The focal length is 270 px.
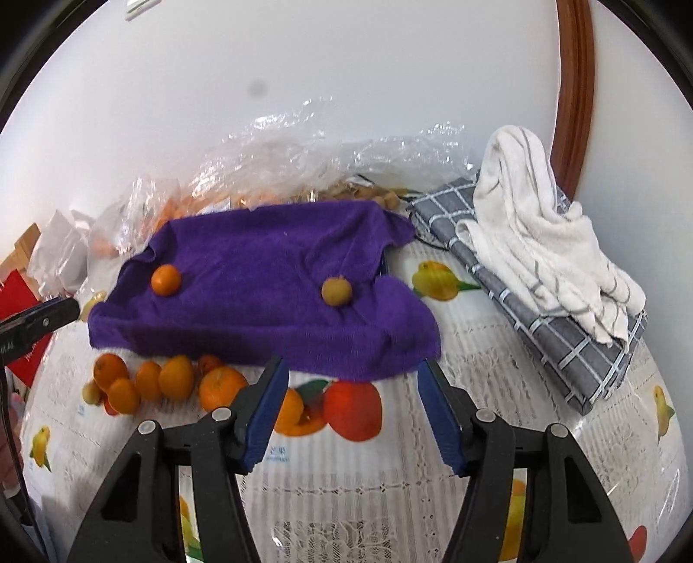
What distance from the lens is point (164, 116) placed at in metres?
0.313

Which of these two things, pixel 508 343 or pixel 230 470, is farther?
pixel 508 343

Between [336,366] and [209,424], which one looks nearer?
[209,424]

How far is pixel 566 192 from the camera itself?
15.52 inches

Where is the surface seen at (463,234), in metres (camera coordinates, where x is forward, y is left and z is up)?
(0.274, -0.125, 0.067)

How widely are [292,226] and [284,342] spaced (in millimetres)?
194

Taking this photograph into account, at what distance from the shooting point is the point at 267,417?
3.21 inches

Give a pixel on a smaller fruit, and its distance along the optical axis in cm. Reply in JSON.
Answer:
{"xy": [337, 291], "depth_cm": 23.2}

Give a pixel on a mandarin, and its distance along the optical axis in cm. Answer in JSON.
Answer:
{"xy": [166, 280], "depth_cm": 25.4}

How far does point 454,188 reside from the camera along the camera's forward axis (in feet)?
1.070

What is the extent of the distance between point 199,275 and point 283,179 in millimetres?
177

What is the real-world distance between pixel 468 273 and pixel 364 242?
0.124 m

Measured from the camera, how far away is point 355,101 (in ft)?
1.128

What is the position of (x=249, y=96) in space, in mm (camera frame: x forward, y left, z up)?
(323, 167, 323)

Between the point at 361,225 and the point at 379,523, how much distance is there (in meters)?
0.303

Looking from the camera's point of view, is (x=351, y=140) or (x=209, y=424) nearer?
(x=209, y=424)

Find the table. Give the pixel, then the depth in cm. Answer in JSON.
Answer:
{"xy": [390, 485], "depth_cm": 14.0}

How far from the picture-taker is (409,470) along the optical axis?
146 millimetres

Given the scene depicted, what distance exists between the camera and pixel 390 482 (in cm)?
14.2

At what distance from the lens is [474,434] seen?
69 millimetres
